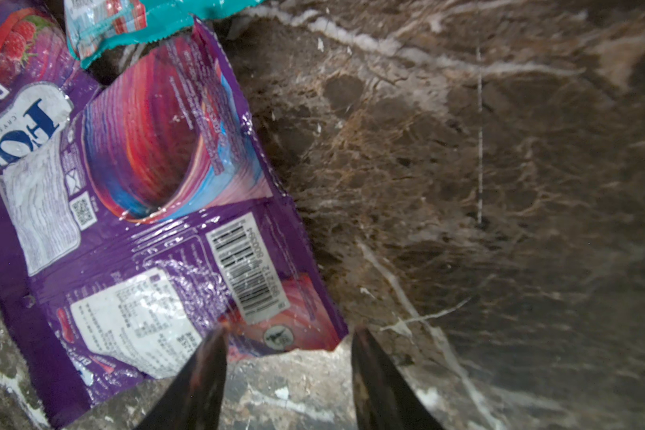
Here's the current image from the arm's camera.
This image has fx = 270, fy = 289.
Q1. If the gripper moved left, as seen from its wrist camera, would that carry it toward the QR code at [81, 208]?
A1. yes

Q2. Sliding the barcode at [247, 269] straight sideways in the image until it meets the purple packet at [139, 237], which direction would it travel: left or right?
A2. left

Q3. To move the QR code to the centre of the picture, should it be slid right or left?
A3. right

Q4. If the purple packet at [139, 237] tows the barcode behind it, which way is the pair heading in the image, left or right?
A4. left

